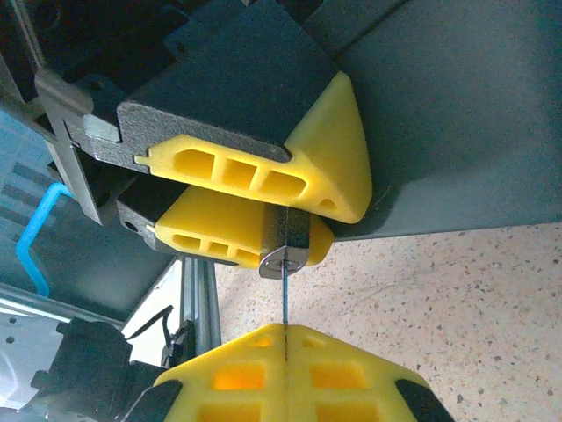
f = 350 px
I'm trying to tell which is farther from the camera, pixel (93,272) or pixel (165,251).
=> Pixel (93,272) sits farther back.
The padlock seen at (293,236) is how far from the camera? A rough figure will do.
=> 10 centimetres.
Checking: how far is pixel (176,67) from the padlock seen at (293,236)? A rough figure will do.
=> I get 5 centimetres.
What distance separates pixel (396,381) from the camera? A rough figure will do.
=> It's roughly 6 centimetres from the lens.
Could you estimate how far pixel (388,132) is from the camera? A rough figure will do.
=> About 10 centimetres.
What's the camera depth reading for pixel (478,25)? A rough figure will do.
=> Close to 7 centimetres.
